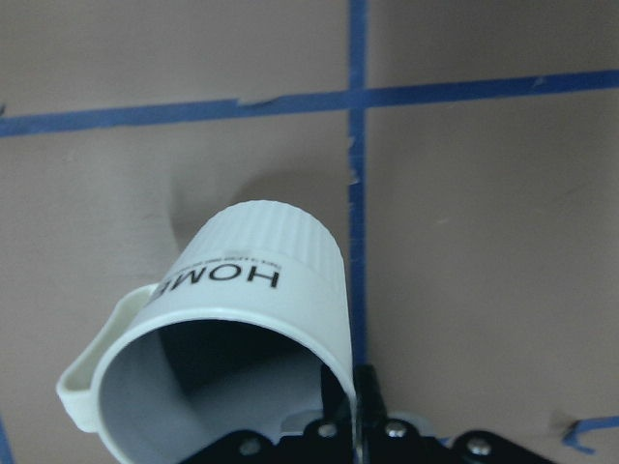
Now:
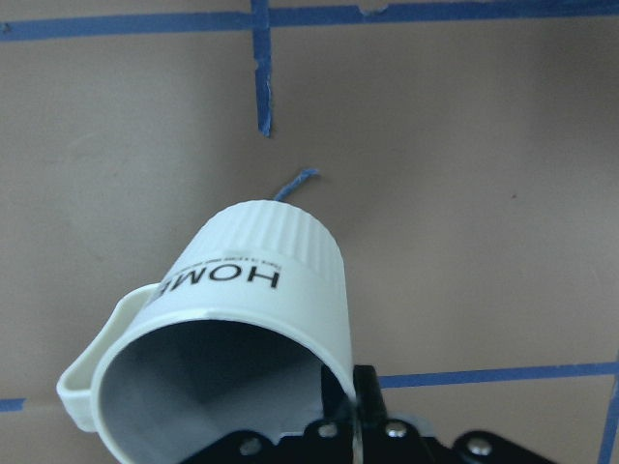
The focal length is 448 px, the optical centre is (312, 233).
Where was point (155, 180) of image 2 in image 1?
[559, 238]
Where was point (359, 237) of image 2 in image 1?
out of view
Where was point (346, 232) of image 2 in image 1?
out of view
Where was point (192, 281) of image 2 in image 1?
moved
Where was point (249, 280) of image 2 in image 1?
moved
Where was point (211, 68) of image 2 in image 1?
out of view
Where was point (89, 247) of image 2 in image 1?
[488, 305]
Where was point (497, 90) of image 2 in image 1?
out of view
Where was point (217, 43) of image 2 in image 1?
out of view
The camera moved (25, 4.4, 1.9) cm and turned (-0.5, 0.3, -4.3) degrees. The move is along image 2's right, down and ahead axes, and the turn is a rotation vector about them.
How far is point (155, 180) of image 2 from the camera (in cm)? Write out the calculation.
Match in image 1: (559, 238)
Lens distortion: small
With the camera's turn undone = (559, 238) rotated by (0.5, -0.3, 4.3) degrees = (555, 252)
Disparity in x = 555 - 155 = 400 px
Pixels from centre = 555 - 312 = 243 px
Depth = (focal length · move right - pixels from centre · move ahead) / disparity = (448 · 25 - 243 · 1.9) / 400 = (11200 - 461.7) / 400 = 10738.3 / 400 = 26.8 cm
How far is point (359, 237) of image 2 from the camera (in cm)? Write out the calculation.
Match in image 1: out of view, so can't triangulate
Depth by eye ≈ 28.5 cm
